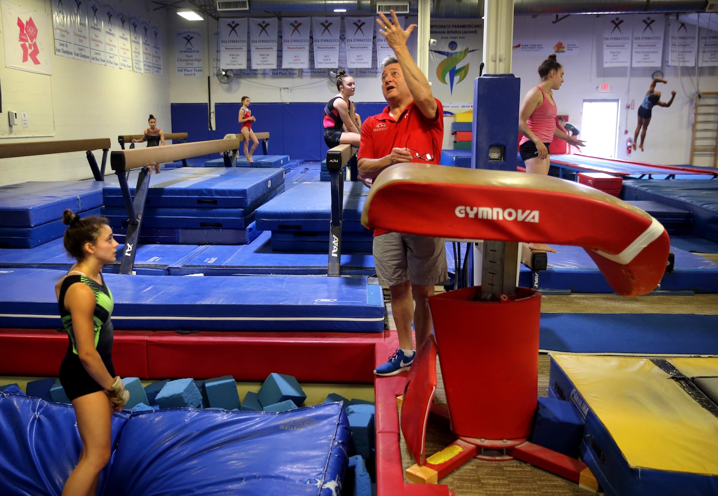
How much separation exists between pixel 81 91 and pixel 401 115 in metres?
9.90

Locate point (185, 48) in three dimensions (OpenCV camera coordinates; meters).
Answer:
(-4.74, -5.46, 15.06)

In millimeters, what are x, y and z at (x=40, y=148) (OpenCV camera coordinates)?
(-3864, -1211, 6688)

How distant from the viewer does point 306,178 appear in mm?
10117

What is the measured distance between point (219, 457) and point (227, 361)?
1.12 metres

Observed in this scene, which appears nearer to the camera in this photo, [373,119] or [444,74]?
[373,119]

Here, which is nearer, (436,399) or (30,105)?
(436,399)

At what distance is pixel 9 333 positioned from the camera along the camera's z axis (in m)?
3.46

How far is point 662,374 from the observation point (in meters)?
2.13

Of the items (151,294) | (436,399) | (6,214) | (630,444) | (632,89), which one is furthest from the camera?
(632,89)

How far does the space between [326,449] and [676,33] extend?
15.7 meters

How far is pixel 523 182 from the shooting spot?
1.53 meters

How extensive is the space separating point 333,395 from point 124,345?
4.29 ft

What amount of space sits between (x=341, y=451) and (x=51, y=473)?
4.34ft

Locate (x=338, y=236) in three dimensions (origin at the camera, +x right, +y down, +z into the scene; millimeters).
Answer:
(-162, -90, 4414)

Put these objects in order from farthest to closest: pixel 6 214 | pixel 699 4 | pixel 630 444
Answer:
pixel 699 4 → pixel 6 214 → pixel 630 444

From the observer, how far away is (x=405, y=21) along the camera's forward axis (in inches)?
566

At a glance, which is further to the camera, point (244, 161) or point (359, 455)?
point (244, 161)

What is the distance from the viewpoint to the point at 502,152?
11.2 ft

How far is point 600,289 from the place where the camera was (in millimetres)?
4141

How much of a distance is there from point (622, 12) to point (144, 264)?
11.8m

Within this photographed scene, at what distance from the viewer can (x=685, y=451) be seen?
64.1 inches

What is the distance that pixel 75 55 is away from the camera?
10.2 m
